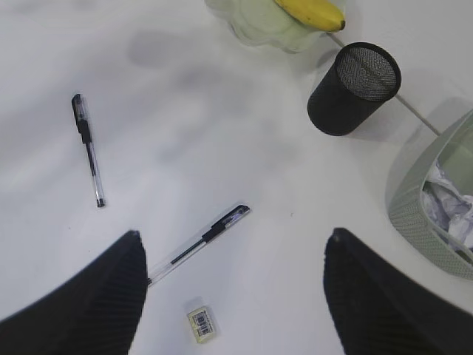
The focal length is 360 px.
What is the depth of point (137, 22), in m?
0.534
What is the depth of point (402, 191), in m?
0.457
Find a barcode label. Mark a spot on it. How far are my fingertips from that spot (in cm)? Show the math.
Where the fingertips would meet: pixel (234, 239), depth ~ 12.1 cm
Barcode label: pixel (201, 324), depth ~ 40.0 cm
Forward = object depth - fingertip depth = 40.0 - 12.1 = 27.9 cm
Right of the fingertips ~ -3.9 cm
Down from the fingertips ~ 15.1 cm
Total distance = sqrt(forward**2 + right**2 + down**2) = sqrt(27.9**2 + (-3.9)**2 + 15.1**2) = 32.0 cm
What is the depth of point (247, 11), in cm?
56.5
